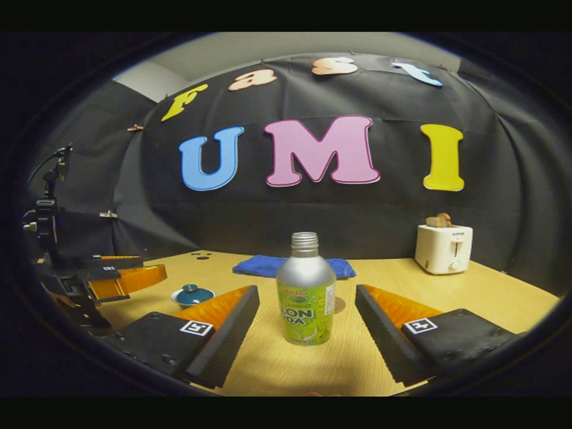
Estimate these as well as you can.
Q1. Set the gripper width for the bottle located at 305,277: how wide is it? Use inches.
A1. I'd say 2.5 in.

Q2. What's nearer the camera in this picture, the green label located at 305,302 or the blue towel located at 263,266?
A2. The green label is closest.

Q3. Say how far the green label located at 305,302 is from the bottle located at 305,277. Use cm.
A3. Roughly 3.2 cm in a straight line.

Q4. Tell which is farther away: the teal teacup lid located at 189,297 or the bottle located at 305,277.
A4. It would be the teal teacup lid.

